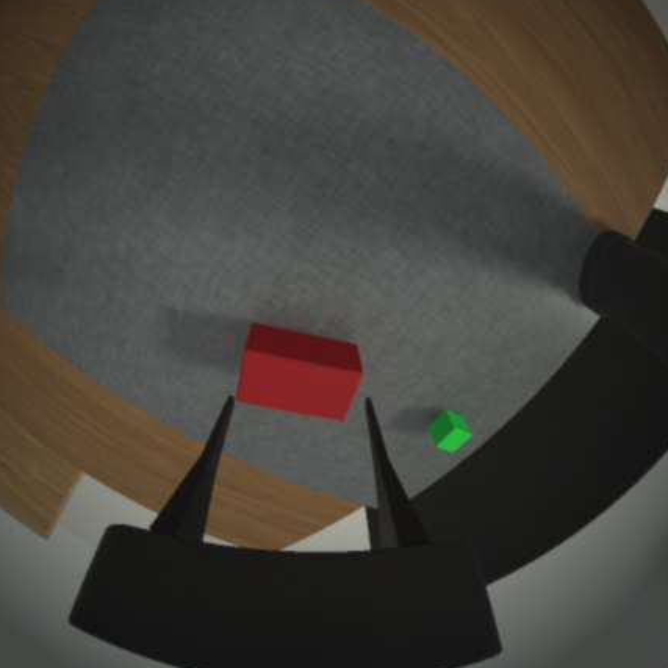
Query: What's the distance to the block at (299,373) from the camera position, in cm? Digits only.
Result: 23
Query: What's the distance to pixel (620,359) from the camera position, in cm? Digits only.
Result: 43
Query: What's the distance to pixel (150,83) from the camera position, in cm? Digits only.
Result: 15
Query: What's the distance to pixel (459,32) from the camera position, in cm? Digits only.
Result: 15
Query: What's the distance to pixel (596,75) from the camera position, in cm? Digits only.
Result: 16
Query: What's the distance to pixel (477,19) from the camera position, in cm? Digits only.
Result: 14
